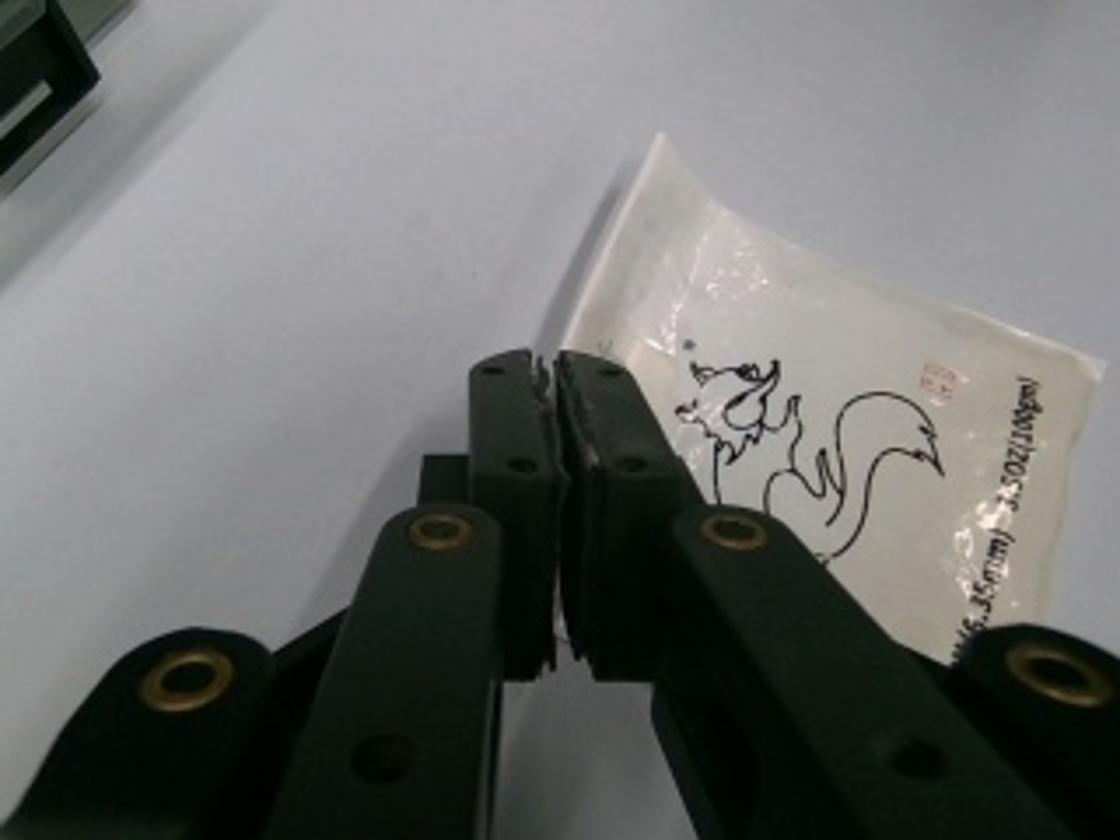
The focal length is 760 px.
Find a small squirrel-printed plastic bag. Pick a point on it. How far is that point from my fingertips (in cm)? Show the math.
Where the fingertips would meet: pixel (564, 433), depth ≈ 11.2 cm
Small squirrel-printed plastic bag: pixel (869, 414), depth ≈ 12.2 cm
Forward = object depth − fingertip depth = 12.2 − 11.2 = 1.0 cm
Right of the fingertips ≈ 5.0 cm
Down from the fingertips ≈ -0.3 cm
Total distance = √(forward² + right² + down²) = √(1.0² + 5.0² + (-0.3)²) = 5.1 cm
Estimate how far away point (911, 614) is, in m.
0.109
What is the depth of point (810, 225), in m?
0.138
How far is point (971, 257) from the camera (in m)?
0.139
